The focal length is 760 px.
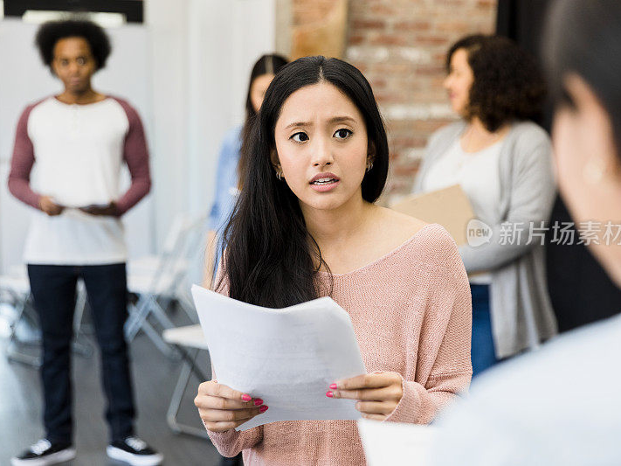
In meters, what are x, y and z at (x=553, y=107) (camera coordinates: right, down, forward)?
(0.19, -0.10, 0.59)

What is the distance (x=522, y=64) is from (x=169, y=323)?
143 inches

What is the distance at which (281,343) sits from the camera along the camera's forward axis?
1175 millimetres

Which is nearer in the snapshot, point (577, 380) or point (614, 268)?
point (577, 380)

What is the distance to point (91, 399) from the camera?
14.3ft

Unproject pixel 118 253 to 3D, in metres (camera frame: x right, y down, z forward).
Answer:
(-0.85, 0.09, 3.34)

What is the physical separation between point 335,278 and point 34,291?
2.17m

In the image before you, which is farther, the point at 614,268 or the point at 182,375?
the point at 182,375

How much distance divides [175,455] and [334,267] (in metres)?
2.32

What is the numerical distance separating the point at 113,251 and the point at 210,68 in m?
3.60

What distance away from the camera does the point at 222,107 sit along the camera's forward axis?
645cm

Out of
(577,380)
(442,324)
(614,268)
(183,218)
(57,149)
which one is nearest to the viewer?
(577,380)

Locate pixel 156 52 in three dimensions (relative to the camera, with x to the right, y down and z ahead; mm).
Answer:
(-1430, -1674, 7059)

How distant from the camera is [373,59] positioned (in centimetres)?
463

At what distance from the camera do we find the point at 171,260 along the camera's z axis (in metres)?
5.72

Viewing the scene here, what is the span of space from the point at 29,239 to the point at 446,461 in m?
3.05

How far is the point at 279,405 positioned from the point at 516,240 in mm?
1493

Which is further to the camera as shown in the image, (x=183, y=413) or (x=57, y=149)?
(x=183, y=413)

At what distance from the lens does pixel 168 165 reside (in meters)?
7.10

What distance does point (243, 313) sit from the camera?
1.16 m

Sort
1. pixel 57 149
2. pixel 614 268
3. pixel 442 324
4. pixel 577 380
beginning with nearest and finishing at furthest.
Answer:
1. pixel 577 380
2. pixel 614 268
3. pixel 442 324
4. pixel 57 149

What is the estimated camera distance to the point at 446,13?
15.5 feet

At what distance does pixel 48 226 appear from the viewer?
3.27 meters
